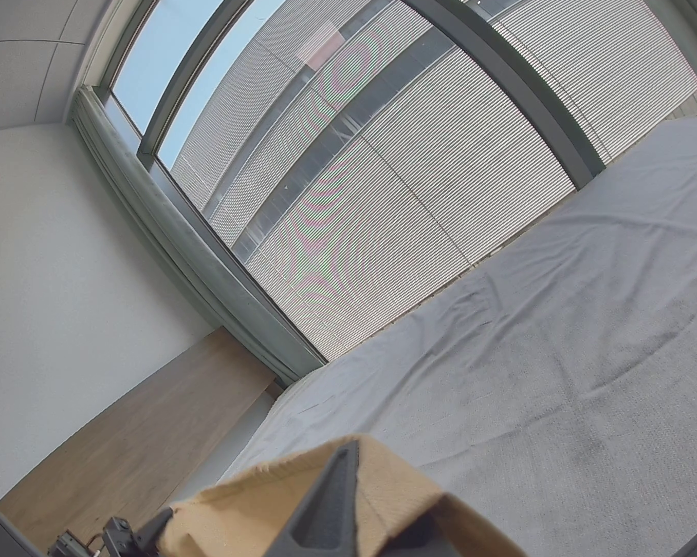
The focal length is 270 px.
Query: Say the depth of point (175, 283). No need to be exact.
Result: Somewhere near 133 centimeters.
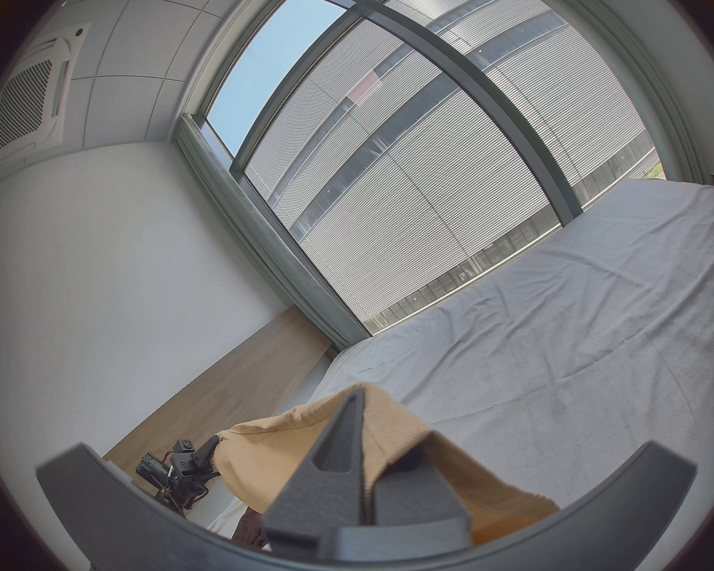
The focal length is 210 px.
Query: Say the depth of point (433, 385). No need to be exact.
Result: Somewhere near 54 centimeters.
